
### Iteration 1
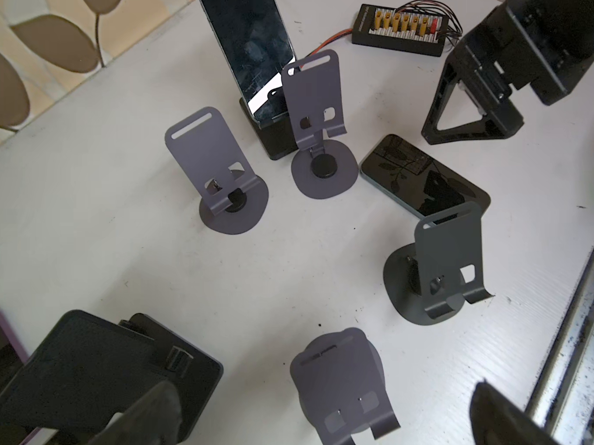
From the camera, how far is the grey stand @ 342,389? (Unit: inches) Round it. roughly 8in

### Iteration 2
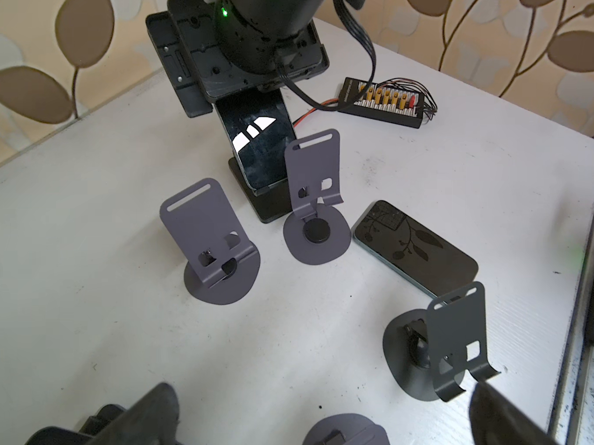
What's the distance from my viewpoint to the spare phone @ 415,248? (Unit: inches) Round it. roughly 14in
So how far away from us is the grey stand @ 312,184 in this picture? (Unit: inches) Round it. roughly 12in
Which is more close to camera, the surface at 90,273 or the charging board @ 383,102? the surface at 90,273

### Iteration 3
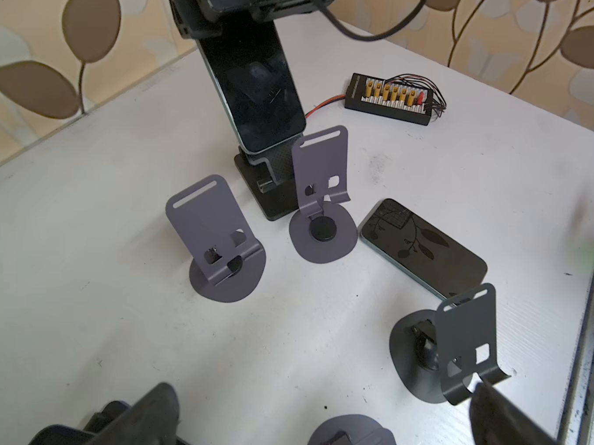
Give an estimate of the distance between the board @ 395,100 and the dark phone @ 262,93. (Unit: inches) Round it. roughly 11in
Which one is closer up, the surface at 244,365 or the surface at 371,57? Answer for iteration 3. the surface at 244,365
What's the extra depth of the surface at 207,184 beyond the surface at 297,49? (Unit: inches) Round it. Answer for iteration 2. roughly 2in
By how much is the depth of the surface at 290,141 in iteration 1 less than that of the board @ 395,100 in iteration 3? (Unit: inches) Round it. 3in
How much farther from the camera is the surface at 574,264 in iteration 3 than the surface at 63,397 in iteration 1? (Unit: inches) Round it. 5in
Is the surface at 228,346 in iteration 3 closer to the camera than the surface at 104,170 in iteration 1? yes
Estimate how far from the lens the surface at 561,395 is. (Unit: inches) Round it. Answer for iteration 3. roughly 10in
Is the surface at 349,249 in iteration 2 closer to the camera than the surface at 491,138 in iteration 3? yes
